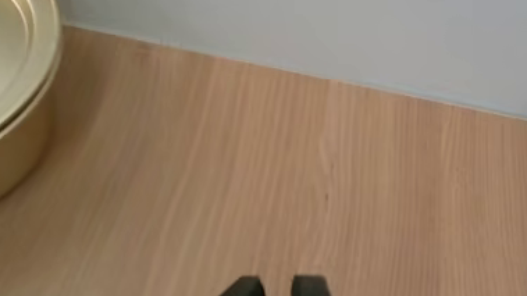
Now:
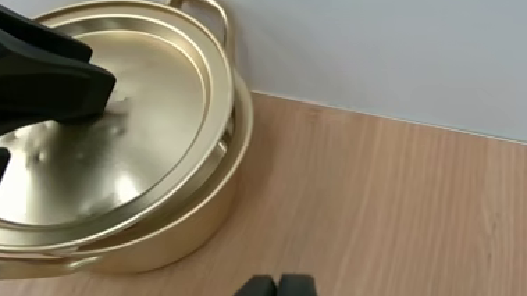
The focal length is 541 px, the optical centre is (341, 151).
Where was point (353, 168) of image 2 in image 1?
[185, 110]
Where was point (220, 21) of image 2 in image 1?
out of view
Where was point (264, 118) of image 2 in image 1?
[83, 55]
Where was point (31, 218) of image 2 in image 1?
out of view
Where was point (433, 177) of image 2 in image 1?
[271, 119]
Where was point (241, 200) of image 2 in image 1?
[52, 145]
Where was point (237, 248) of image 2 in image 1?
[46, 197]
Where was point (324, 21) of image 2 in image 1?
out of view
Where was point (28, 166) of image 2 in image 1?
out of view
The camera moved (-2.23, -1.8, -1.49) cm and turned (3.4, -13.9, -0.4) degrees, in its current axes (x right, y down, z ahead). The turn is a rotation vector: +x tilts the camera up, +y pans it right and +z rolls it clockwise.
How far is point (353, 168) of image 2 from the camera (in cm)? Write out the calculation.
Match in image 1: (185, 110)
Lens distortion: small
With the camera's turn undone = (185, 110) rotated by (-3.4, 13.9, 0.4) degrees = (321, 143)
Disparity in x = 321 - 353 = -32 px
Pixels from centre = 321 - 341 = -20 px
Depth = (focal length × move right - pixels from centre × move ahead) / disparity = (541 × (-2.23) - (-20) × (-1.49)) / (-32) = (-1206.43 - 29.8) / (-32) = -1236.23 / (-32) = 38.6 cm
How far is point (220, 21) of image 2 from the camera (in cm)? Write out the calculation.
Match in image 1: out of view, so can't triangulate
Depth by eye ≈ 36.3 cm
